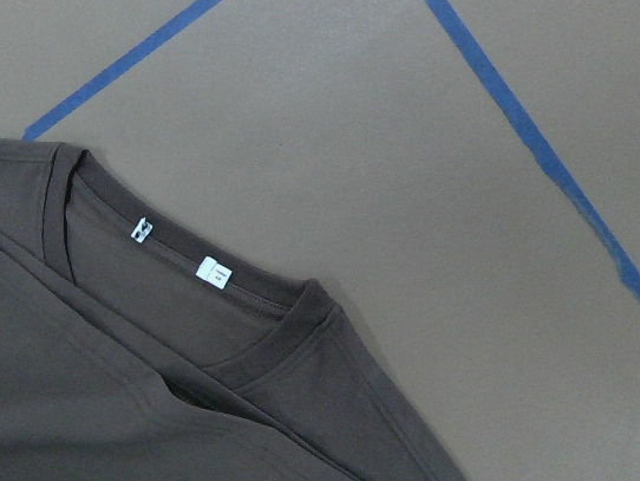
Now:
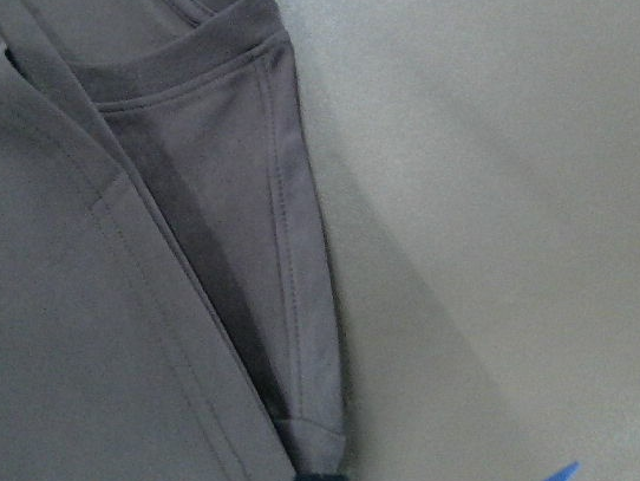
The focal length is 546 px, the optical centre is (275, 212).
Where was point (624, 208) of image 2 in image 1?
out of view
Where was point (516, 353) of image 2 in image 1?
out of view
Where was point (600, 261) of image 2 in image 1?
out of view
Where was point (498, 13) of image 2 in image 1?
[433, 378]
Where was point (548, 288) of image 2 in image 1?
out of view
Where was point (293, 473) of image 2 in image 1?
out of view
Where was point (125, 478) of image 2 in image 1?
out of view
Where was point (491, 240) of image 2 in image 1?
out of view
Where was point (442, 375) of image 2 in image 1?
out of view
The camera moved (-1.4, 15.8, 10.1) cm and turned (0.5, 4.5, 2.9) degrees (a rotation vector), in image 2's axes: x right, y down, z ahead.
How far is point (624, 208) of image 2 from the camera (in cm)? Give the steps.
Same point in image 1: out of view, so can't triangulate
Estimated depth ≈ 18.3 cm
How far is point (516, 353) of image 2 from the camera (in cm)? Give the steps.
Same point in image 1: out of view, so can't triangulate
Estimated depth ≈ 18.7 cm
